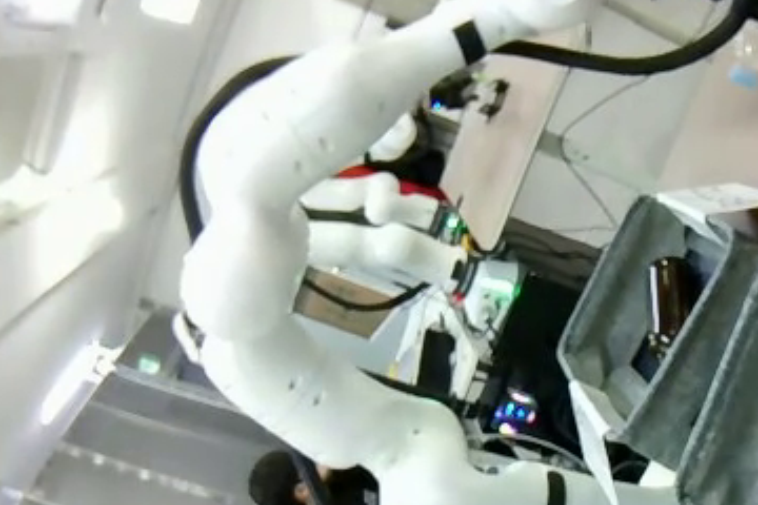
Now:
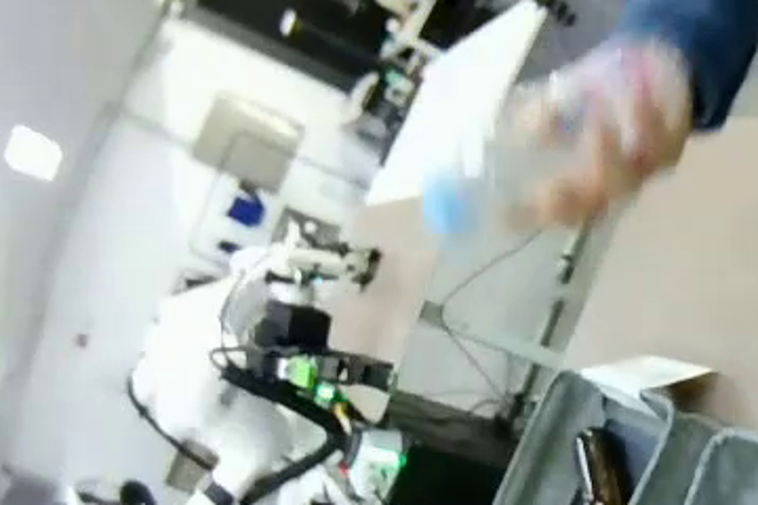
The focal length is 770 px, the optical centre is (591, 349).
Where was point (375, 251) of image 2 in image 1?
[503, 82]
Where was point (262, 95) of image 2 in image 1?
out of view
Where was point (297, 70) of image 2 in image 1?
out of view
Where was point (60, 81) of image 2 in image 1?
out of view
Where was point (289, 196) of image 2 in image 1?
hidden
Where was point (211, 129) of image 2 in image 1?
out of view
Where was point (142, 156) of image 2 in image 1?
out of view
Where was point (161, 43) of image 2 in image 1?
out of view
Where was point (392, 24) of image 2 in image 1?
out of view
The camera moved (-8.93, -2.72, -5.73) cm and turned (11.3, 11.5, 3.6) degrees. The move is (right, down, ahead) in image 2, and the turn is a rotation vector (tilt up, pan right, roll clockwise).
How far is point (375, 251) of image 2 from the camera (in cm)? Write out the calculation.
Match in image 1: (503, 82)
Lens distortion: too large to triangulate
Depth by eye ≈ 230.7 cm
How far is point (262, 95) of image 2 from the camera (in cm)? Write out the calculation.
Match in image 1: out of view, so can't triangulate
Depth by eye ≈ 533.0 cm
